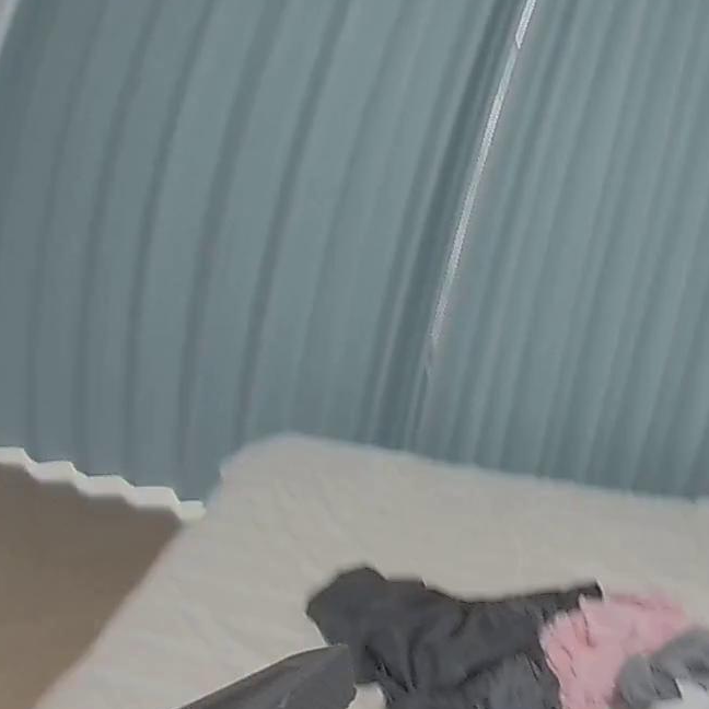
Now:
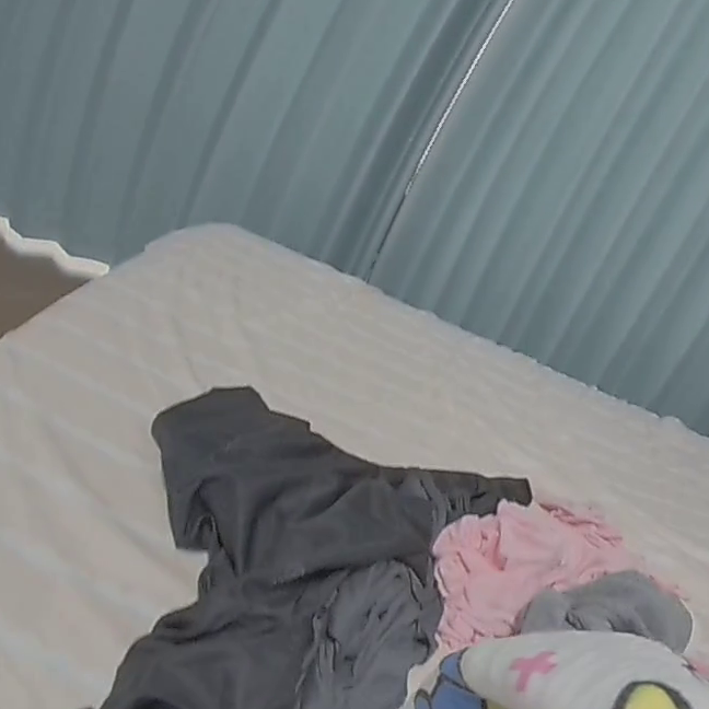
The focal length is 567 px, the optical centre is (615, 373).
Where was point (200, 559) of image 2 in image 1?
[376, 690]
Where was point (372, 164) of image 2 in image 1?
[392, 352]
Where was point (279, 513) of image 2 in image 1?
[426, 645]
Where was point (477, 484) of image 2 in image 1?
[558, 594]
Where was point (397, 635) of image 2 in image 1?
[533, 707]
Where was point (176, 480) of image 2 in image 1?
[342, 640]
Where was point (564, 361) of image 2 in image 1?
[597, 476]
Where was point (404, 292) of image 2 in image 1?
[446, 453]
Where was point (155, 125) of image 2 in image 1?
[196, 358]
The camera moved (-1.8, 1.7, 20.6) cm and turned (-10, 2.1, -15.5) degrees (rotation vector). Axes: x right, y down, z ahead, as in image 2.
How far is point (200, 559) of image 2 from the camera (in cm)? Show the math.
In image 1: (376, 690)
Lens distortion: too large to triangulate
Estimated depth ≈ 40.3 cm
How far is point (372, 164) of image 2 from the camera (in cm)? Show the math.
In image 1: (392, 352)
Lens distortion: too large to triangulate
Estimated depth ≈ 132.3 cm
